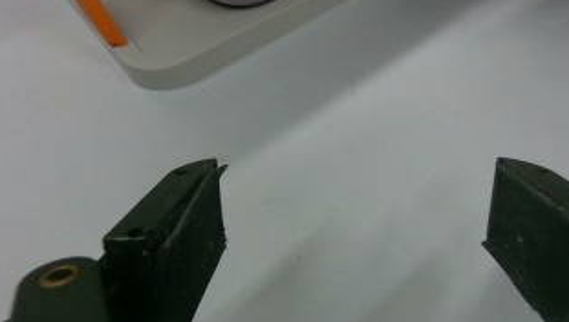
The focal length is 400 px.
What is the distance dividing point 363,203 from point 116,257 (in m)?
0.090

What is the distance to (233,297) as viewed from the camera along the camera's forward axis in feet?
0.405

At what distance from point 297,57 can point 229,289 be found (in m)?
0.110

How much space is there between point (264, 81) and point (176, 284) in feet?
0.405

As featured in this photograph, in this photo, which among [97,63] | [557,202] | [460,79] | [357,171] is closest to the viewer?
[557,202]

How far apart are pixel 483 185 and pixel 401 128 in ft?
0.124

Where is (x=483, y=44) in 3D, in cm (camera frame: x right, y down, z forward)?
(9.4, -5.5, 17.7)

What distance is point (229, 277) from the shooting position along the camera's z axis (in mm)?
128

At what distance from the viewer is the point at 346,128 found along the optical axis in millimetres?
157

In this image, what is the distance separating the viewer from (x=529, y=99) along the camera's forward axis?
154 millimetres

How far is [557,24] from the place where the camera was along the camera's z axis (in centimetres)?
18.0

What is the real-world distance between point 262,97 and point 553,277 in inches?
5.07

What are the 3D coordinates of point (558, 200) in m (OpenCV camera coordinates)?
(0.052, 0.008, 0.070)

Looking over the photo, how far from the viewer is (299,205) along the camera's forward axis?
0.139 meters

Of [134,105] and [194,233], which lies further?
[134,105]

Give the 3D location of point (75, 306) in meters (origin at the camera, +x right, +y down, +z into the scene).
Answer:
(-0.027, 0.019, 0.056)

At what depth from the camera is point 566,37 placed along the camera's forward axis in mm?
174

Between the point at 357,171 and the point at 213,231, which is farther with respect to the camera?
the point at 357,171

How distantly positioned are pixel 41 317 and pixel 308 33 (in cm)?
17.0

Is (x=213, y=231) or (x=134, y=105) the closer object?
(x=213, y=231)

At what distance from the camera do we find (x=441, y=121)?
15.3 cm

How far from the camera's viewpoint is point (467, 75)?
0.167 meters

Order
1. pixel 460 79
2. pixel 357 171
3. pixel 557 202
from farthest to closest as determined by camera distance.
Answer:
1. pixel 460 79
2. pixel 357 171
3. pixel 557 202
